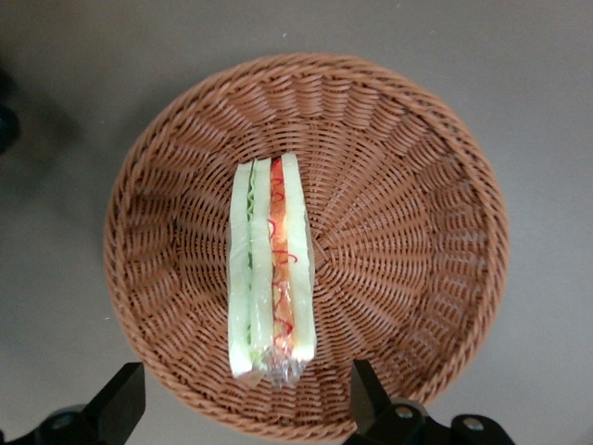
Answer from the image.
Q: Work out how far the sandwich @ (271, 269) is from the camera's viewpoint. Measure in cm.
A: 22.0 cm
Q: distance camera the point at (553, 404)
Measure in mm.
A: 341 mm
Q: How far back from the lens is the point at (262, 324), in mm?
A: 203 mm
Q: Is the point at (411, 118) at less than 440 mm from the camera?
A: yes
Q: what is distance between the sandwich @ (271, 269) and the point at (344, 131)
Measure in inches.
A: 5.2 in
